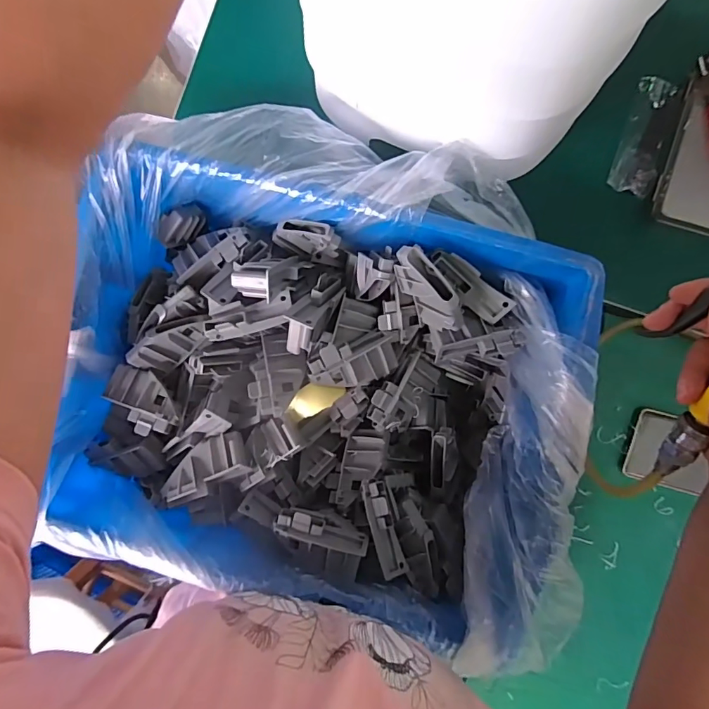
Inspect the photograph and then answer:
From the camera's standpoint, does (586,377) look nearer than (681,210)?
Yes

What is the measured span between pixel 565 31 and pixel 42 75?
0.38 m

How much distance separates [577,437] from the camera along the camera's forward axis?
0.44m

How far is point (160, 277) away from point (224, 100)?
252 millimetres

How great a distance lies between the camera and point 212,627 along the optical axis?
0.24m

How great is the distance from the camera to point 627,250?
52.6cm

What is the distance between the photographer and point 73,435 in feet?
1.66

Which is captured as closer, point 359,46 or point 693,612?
point 693,612

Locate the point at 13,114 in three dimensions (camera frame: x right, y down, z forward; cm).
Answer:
(-10.5, -7.4, 14.1)

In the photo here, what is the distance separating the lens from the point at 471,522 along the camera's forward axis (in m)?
0.46

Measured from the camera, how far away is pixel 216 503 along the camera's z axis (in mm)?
517

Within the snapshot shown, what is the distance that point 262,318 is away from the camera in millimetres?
506

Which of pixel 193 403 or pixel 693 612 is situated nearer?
pixel 693 612

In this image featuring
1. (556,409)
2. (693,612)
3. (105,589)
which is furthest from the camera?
(105,589)

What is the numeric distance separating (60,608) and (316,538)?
46.8 centimetres

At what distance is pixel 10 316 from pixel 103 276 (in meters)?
0.41

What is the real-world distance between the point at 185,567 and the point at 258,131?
0.44 metres

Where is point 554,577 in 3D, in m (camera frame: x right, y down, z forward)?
(0.186, 0.208, 0.424)

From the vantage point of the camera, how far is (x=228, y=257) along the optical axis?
544 mm

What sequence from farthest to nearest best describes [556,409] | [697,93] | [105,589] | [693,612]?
[105,589] > [697,93] > [556,409] > [693,612]

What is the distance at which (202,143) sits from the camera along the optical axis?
47.4 centimetres

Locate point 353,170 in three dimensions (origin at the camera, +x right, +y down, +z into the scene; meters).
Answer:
(-0.001, -0.192, 0.476)

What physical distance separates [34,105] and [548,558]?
485 millimetres
